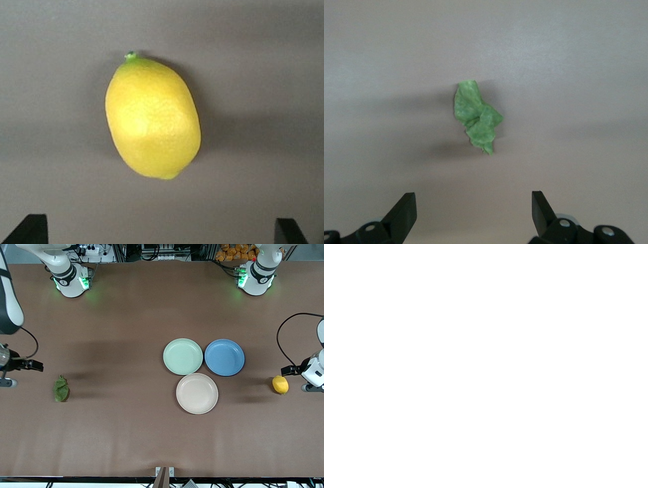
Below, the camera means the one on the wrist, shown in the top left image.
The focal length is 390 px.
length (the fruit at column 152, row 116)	3.7 inches
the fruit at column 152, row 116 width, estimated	2.4 inches
